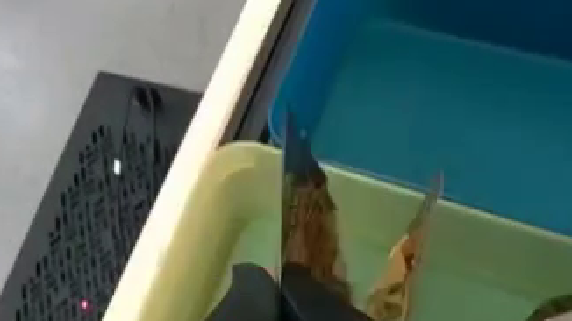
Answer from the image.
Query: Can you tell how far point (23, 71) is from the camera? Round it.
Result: I'd say 132 centimetres.
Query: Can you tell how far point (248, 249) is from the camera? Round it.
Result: I'd say 27 centimetres.
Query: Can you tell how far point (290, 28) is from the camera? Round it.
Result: I'd say 33 centimetres.
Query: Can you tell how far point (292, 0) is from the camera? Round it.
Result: I'd say 33 centimetres.
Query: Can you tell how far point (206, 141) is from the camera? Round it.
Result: I'd say 31 centimetres.
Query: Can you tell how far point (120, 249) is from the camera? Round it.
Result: I'd say 55 centimetres.
